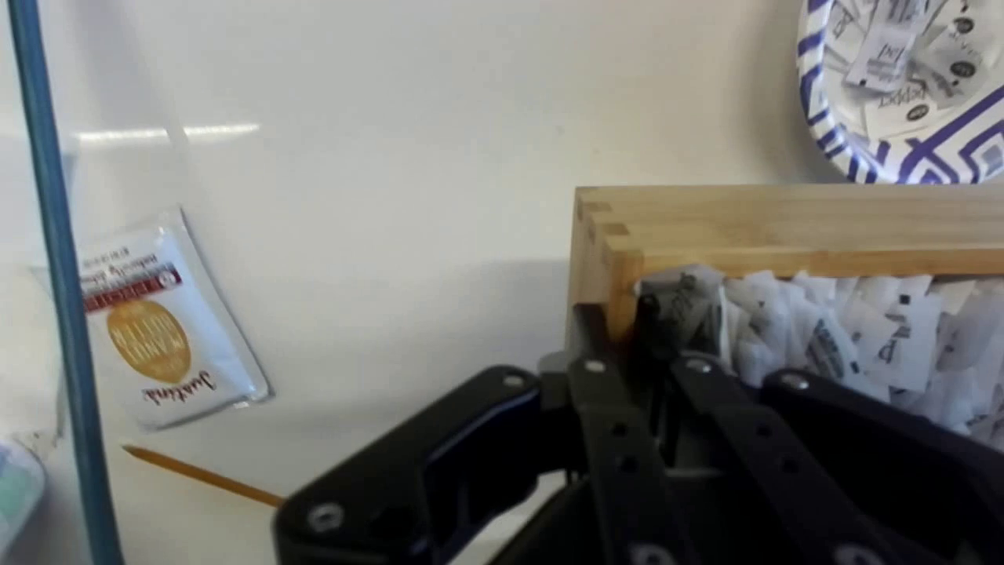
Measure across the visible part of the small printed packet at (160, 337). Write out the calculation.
Actual span: about 10.3 cm
Endpoints: (109, 236), (200, 415)
Apparent span = sqrt((200 - 109)^2 + (415 - 236)^2) = 201 px
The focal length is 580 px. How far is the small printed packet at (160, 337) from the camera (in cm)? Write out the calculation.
Depth = focal length * actual span / apparent span = 580 * 10.3 / 201 = 29.7 cm
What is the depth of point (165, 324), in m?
0.290
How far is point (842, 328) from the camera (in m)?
0.148
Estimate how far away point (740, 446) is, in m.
0.093
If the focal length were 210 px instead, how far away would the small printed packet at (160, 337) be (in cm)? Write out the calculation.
Depth = focal length * actual span / apparent span = 210 * 10.3 / 201 = 10.8 cm
